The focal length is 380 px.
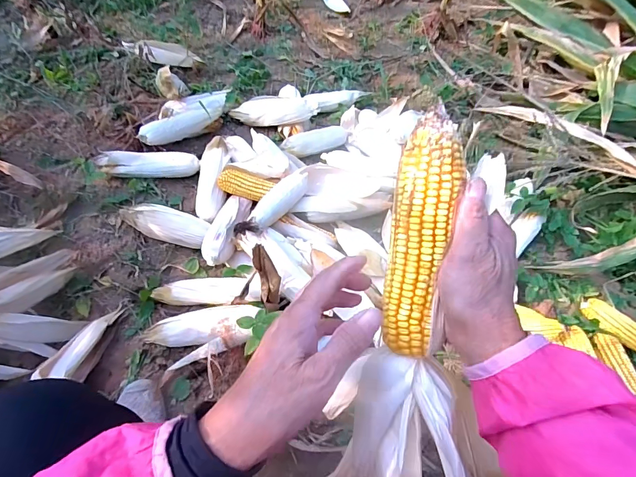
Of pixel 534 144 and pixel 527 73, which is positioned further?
pixel 527 73

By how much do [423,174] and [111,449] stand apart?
0.265 metres

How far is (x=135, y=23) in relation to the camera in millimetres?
1263

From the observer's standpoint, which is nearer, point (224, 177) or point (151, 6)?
point (224, 177)

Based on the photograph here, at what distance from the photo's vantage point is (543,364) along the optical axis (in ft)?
0.760

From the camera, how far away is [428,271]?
10.88 inches

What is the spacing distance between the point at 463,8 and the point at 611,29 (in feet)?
1.456

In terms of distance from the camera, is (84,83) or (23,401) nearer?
(23,401)

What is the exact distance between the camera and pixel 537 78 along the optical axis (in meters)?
1.102

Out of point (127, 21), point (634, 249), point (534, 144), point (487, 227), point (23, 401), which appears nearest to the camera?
point (487, 227)

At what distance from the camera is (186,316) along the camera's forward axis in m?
0.692

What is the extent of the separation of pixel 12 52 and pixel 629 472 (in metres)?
1.593

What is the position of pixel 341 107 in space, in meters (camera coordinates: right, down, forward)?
(0.066, -0.373, 1.077)

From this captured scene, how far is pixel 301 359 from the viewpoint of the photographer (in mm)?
227

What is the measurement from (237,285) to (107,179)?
429 millimetres

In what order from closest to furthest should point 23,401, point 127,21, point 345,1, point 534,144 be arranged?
point 23,401 < point 534,144 < point 127,21 < point 345,1

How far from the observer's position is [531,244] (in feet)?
2.742

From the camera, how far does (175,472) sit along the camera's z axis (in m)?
0.205

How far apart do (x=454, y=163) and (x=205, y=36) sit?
4.205 ft

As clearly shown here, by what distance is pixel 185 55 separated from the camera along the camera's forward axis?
1086 millimetres

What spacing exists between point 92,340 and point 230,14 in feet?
3.926

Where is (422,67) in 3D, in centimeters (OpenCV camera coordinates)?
(34.6, -56.4, 125.3)

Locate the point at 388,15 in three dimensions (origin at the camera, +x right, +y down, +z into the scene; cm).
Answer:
(26.1, -82.4, 139.8)
